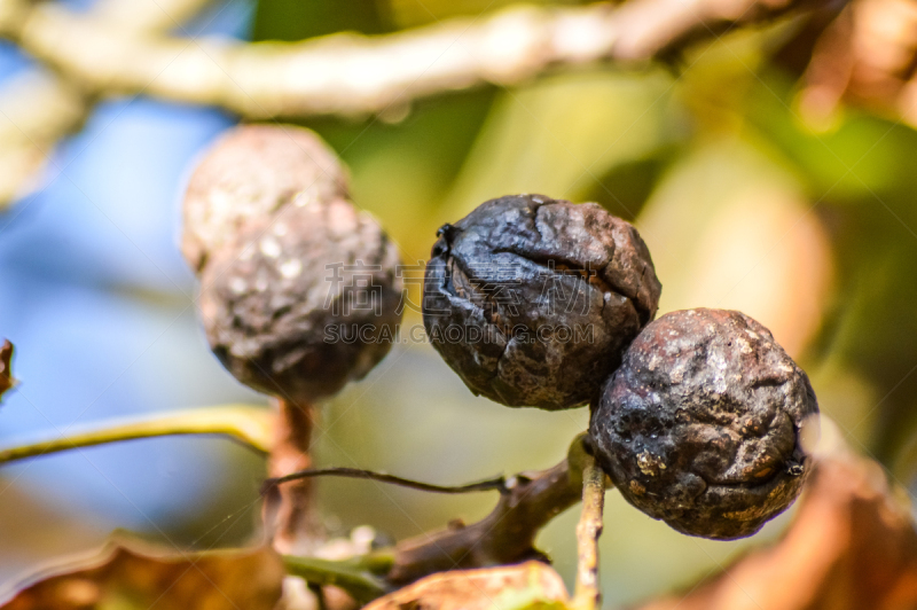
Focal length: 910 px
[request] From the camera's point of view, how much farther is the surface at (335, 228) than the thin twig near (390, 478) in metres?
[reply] 0.026
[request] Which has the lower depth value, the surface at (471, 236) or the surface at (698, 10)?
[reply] surface at (471, 236)
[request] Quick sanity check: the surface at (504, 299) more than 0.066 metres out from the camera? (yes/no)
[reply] yes
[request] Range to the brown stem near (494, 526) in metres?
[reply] 0.161
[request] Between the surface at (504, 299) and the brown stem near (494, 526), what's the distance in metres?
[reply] 0.044
